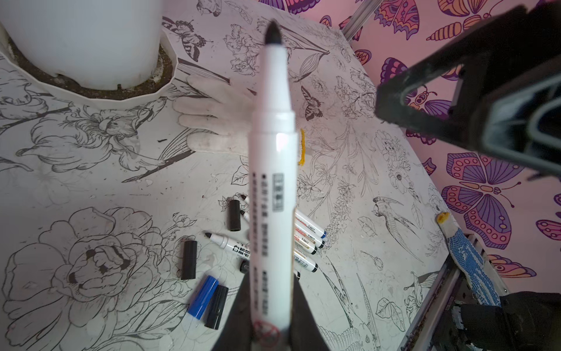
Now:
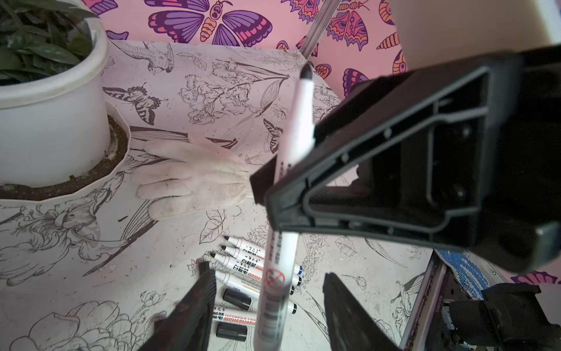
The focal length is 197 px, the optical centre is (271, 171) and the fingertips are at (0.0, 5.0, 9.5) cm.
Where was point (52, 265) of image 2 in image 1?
[94, 164]
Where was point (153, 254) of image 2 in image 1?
[187, 180]
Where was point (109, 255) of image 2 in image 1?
[147, 170]
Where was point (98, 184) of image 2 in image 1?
[143, 100]
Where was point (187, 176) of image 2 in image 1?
[226, 118]
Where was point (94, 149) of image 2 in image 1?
[144, 64]
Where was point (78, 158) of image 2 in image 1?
[129, 67]
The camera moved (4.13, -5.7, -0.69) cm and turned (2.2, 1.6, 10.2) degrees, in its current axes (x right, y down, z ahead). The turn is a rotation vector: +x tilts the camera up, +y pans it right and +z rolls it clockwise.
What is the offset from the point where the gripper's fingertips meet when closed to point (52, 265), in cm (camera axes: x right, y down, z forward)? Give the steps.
Match in image 1: (94, 164)
Lens distortion: small, but non-square pixels can throw off triangulation
Depth by eye ≈ 20.0 cm
Right of the camera ≈ -22.3 cm
Down from the camera ≈ 8.9 cm
Offset = (right, down, depth) − fingertips = (-22.3, 8.9, 20.0) − (0.0, 5.0, 9.5) = (-22.3, 3.9, 10.5) cm
Between the fingers? no
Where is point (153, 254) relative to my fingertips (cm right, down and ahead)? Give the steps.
Match in image 1: (187, 180)
Lens distortion: small, but non-square pixels can throw off triangulation
Depth by eye ≈ 24.1 cm
Right of the camera ≈ -14.4 cm
Down from the camera ≈ 9.4 cm
Offset = (right, down, depth) − fingertips = (-14.4, 9.4, 24.1) − (0.0, 5.0, 9.5) = (-14.4, 4.4, 14.6) cm
Between the fingers? no
